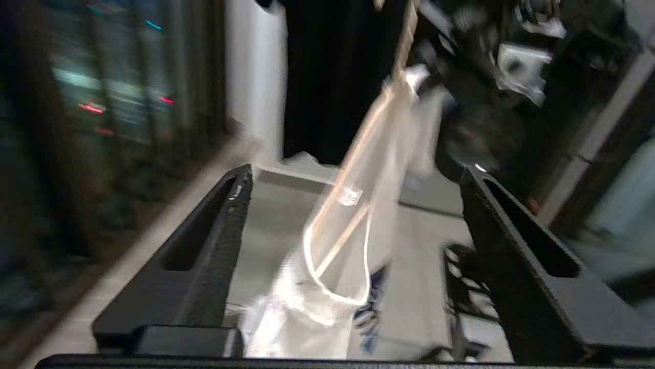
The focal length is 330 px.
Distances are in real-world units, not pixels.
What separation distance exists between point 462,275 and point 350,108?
45.9 centimetres

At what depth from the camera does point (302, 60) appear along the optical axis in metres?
0.755

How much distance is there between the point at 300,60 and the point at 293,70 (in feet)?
0.092

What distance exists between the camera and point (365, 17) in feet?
2.242

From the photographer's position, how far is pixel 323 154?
2.908 ft

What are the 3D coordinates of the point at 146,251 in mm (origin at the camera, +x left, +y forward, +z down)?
(485, 886, 169)

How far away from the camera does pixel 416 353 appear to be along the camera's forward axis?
1.050m

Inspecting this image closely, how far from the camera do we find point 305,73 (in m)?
0.773

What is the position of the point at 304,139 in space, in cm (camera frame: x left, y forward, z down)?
(5.9, 87.0, -12.8)

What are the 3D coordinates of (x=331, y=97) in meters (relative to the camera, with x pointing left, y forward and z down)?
(-0.012, 0.777, -0.213)

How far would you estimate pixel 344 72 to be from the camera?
0.740 m

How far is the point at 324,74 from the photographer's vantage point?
771 millimetres

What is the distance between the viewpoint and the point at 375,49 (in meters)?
0.719

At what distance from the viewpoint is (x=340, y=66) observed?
732 mm
